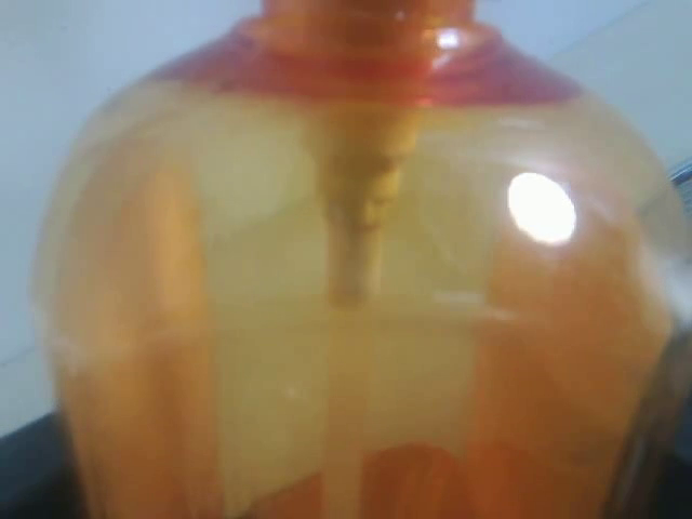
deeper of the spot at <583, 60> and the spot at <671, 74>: The spot at <583, 60>.
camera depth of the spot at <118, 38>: 426 mm.
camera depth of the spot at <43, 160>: 459 mm.
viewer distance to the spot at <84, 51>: 426 mm.
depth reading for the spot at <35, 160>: 457 mm.
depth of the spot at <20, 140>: 447 mm.
